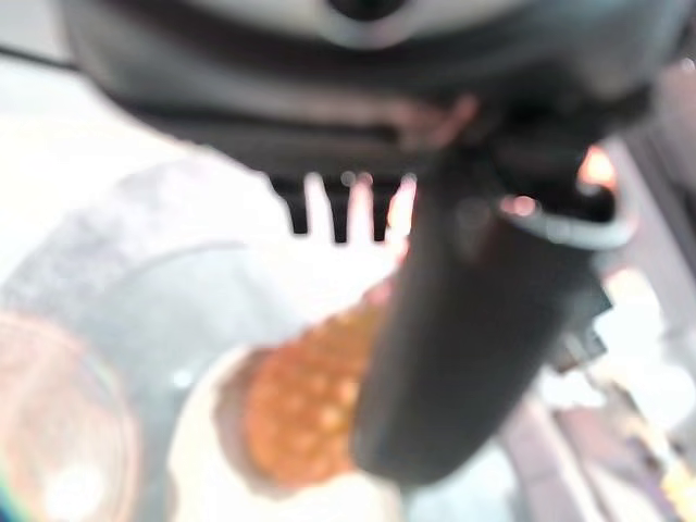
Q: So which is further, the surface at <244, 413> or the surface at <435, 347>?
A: The surface at <244, 413>.
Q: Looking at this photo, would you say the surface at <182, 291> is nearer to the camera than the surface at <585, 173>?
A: Nope.
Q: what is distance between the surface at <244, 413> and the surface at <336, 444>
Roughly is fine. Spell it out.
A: Sixty millimetres.
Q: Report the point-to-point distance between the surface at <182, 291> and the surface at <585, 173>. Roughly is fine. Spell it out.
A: Two hundred twenty-eight millimetres.
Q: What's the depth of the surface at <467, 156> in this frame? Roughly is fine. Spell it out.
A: Fifty-five millimetres.
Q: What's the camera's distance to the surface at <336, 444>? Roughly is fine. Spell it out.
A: One hundred sixty-three millimetres.
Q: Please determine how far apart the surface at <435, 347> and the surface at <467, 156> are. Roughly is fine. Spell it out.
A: Thirty-six millimetres.
